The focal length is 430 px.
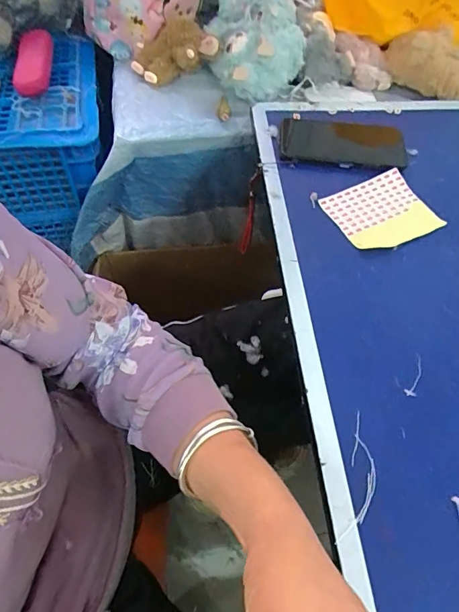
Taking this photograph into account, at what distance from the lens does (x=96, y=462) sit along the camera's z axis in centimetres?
40.9

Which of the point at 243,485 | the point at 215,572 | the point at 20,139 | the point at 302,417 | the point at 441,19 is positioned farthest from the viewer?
the point at 215,572

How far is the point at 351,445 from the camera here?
0.368m

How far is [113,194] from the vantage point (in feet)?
2.215

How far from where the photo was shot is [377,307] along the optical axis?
0.437 meters

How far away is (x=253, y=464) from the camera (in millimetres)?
298

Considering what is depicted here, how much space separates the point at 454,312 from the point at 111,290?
341mm

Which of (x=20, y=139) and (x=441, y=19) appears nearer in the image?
(x=20, y=139)

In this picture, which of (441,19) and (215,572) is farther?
(215,572)

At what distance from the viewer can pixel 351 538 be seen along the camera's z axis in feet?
1.094

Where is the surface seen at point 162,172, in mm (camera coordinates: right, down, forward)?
(-100, -201, 643)

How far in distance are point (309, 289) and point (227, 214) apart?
0.307 metres

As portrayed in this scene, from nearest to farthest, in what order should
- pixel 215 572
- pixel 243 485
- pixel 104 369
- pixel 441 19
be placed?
1. pixel 243 485
2. pixel 104 369
3. pixel 441 19
4. pixel 215 572

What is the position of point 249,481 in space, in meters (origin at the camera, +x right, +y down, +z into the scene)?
(0.014, 0.117, 0.284)

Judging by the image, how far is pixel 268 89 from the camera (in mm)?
628

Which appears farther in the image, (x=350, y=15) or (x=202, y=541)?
(x=202, y=541)

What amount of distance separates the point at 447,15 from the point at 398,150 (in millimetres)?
284

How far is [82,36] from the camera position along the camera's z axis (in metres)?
0.693

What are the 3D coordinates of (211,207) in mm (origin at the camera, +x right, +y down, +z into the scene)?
(-31, -164, 710)

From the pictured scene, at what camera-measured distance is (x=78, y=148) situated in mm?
602

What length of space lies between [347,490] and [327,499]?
0.061ft

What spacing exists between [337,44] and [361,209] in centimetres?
32.0

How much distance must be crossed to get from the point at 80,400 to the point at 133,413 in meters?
0.118
